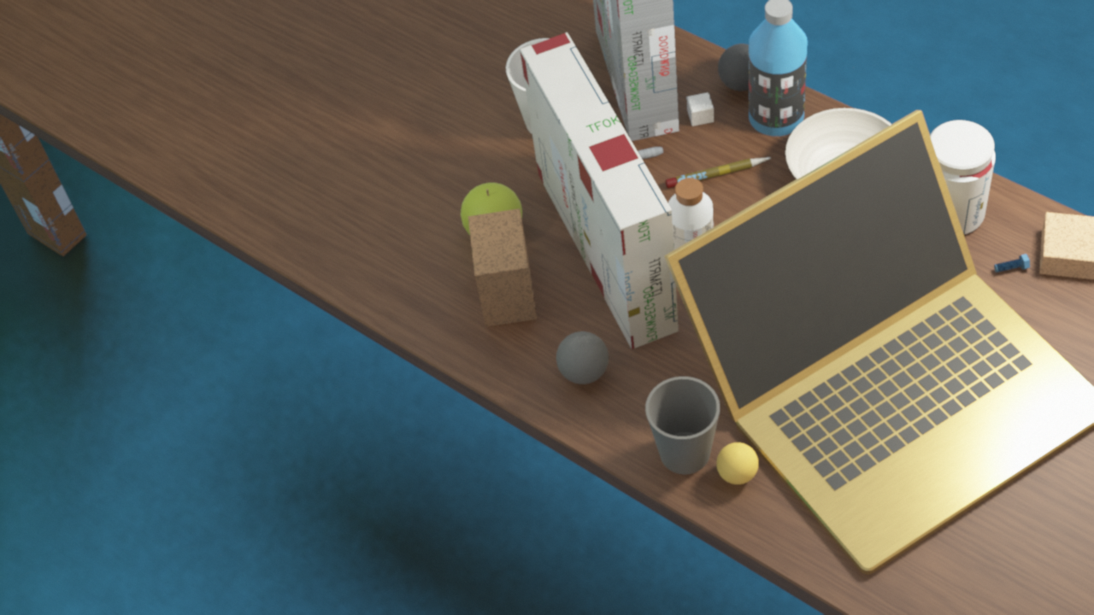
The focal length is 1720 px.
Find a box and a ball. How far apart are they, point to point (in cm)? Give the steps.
Box: pixel (601, 190), depth: about 175.3 cm
Ball: pixel (735, 67), depth: about 206.0 cm
Difference across the image: about 23.9 cm
Depth difference = 206.0 - 175.3 = 30.7 cm
Total distance = sqrt(difference across the image^2 + depth difference^2) = sqrt(23.9^2 + 30.7^2) = 38.9 cm
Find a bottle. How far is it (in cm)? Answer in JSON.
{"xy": [690, 212], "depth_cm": 188.9}
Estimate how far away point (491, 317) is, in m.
1.916
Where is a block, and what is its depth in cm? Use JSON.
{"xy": [700, 108], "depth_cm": 205.6}
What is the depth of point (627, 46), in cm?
194.2
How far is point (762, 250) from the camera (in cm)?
178.3
